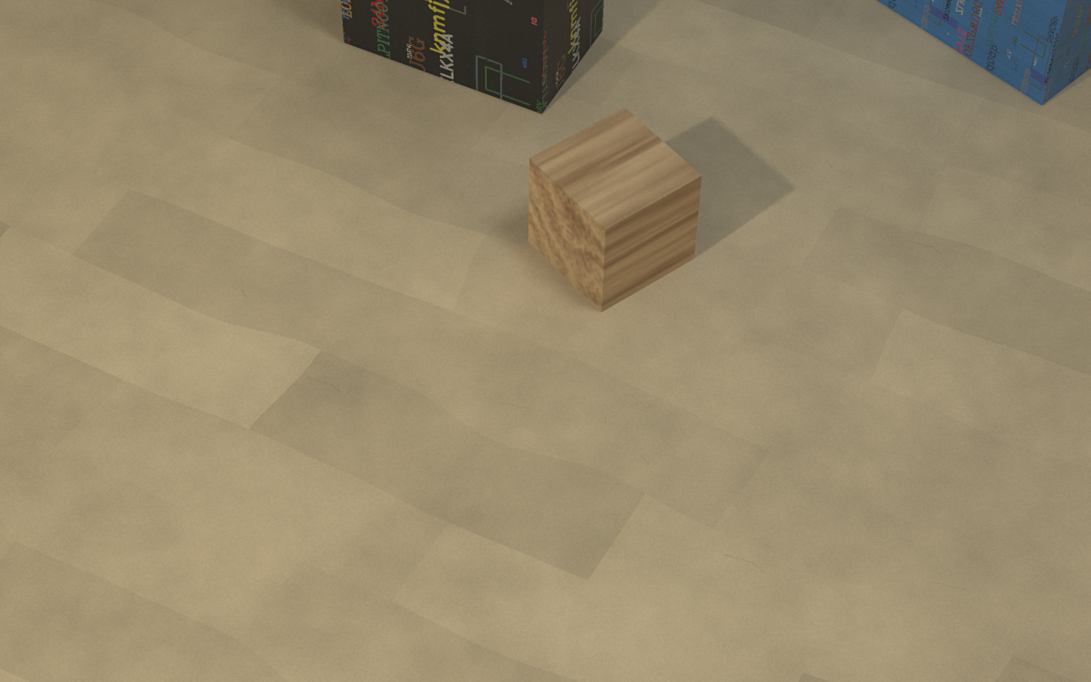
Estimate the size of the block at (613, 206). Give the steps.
Physical span ≈ 7.0 cm
Edge pixels: (572, 135), (656, 279)
Apparent span = √((656 − 572)² + (279 − 135)²) = 167 px
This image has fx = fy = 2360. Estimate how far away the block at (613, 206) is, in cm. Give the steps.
Depth = focal length × physical span ÷ apparent span = 2360 × 7.0 ÷ 167 = 98.9 cm
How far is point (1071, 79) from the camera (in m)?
1.074
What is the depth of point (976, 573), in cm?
90.0
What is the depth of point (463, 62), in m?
1.058
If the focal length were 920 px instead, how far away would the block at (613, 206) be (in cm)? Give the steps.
Depth = focal length × physical span ÷ apparent span = 920 × 7.0 ÷ 167 = 38.6 cm
